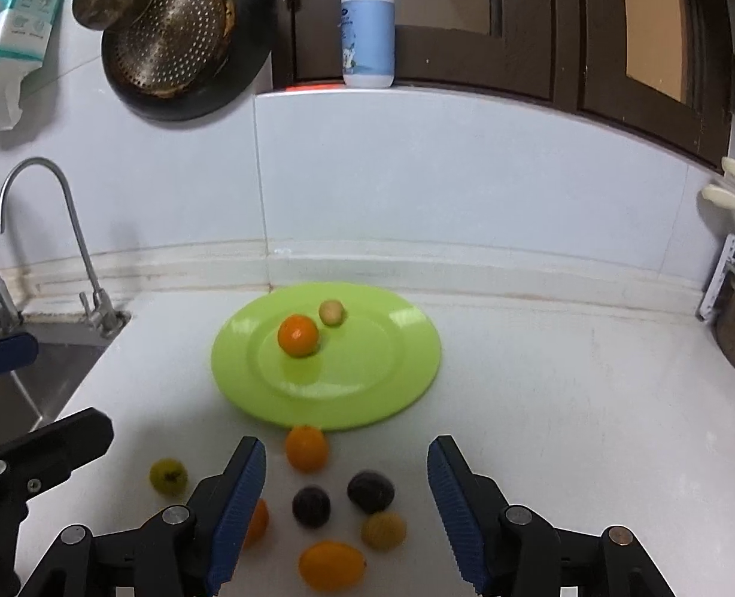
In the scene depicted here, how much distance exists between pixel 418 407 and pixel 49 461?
0.269 metres

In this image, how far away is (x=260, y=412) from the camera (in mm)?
266

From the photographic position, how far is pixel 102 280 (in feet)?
1.506

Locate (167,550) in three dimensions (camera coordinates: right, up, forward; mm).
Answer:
(-40, -49, 53)

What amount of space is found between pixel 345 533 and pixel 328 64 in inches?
18.93

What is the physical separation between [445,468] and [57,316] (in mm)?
607

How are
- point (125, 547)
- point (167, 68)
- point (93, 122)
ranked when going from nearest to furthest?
1. point (125, 547)
2. point (167, 68)
3. point (93, 122)

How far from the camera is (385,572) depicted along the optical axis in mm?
176

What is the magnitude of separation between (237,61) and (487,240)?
35.3cm

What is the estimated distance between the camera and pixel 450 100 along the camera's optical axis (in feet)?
1.161

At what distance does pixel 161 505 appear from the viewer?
202mm

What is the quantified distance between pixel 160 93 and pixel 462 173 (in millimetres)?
349

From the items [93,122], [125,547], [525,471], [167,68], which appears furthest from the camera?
[93,122]

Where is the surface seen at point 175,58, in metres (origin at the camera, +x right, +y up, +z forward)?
(-0.192, 0.260, 0.288)

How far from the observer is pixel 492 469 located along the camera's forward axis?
0.243 m

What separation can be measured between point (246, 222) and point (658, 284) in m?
0.599

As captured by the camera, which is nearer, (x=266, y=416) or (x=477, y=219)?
(x=266, y=416)

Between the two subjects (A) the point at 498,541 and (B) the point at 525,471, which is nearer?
(A) the point at 498,541

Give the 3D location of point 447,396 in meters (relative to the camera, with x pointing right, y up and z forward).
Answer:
(0.071, -0.085, 0.308)

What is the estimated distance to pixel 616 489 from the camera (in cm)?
21.6

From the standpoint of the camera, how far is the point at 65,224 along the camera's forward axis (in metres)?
0.423

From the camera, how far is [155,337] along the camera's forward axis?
374mm
